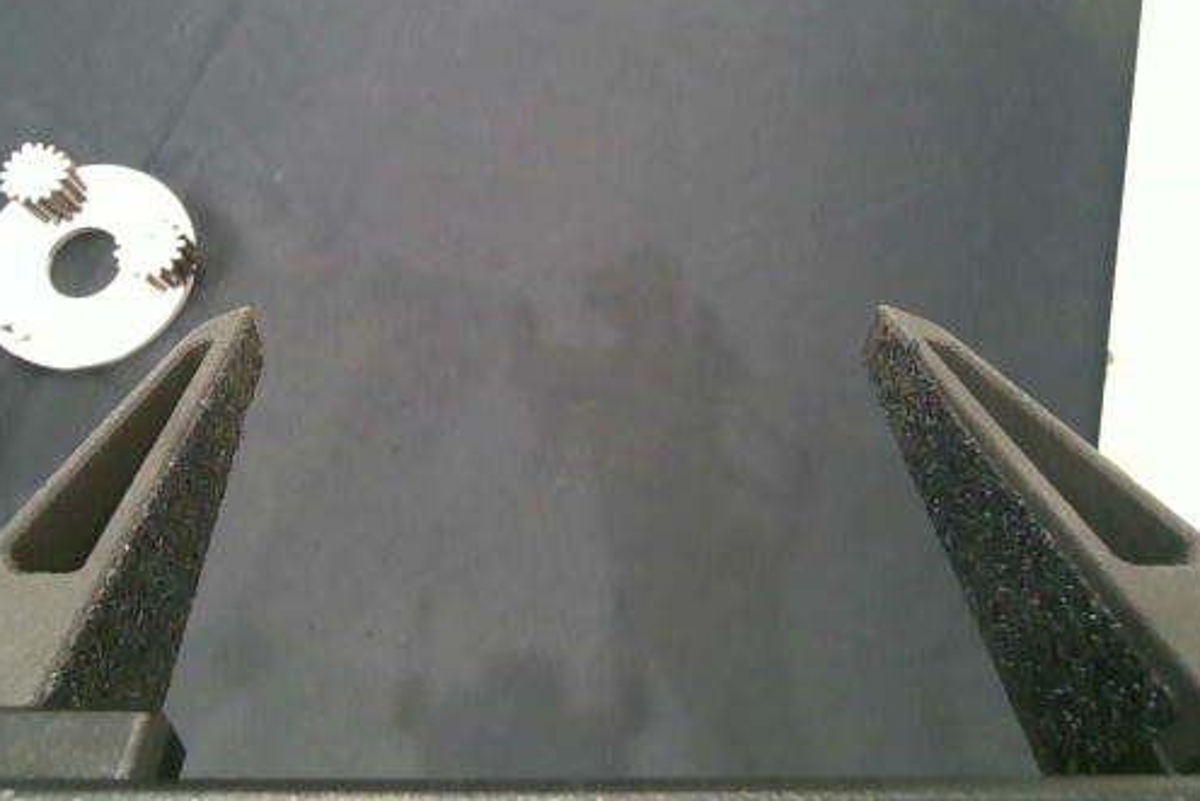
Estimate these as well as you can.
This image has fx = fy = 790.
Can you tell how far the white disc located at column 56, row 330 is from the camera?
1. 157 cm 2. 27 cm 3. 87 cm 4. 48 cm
4

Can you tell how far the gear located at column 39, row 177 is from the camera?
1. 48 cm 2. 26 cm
1

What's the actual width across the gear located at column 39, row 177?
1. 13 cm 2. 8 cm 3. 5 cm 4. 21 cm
3

